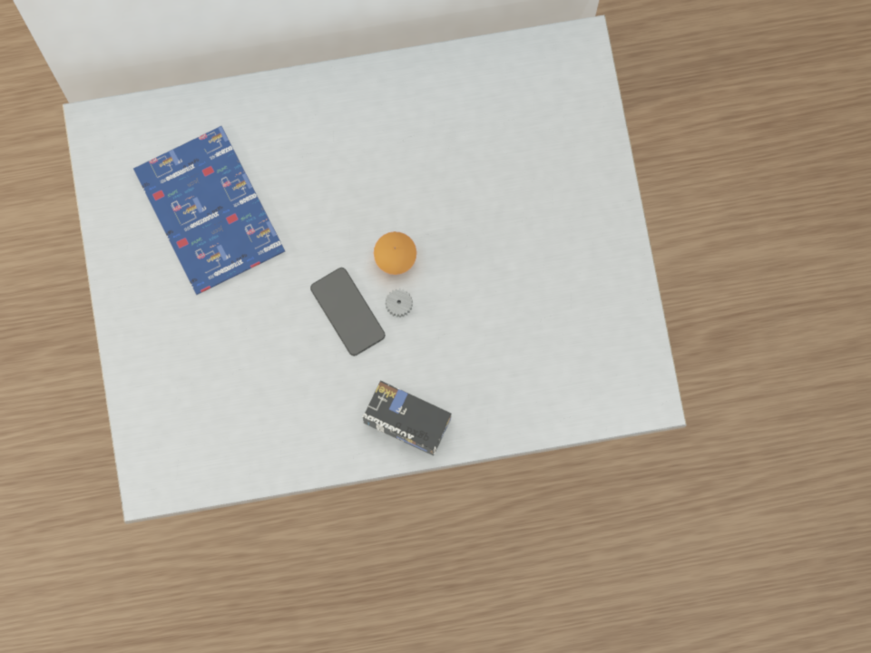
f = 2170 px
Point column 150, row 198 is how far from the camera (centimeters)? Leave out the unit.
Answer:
370
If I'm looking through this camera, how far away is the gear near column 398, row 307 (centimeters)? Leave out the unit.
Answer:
366
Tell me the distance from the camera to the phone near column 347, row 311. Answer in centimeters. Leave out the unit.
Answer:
367
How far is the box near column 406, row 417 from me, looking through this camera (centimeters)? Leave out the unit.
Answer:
357
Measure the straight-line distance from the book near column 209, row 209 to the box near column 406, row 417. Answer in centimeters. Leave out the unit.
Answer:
50
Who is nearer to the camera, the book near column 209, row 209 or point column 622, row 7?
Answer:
book near column 209, row 209
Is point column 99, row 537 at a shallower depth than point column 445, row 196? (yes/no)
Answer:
no
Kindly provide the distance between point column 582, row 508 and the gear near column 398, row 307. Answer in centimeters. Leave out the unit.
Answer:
105
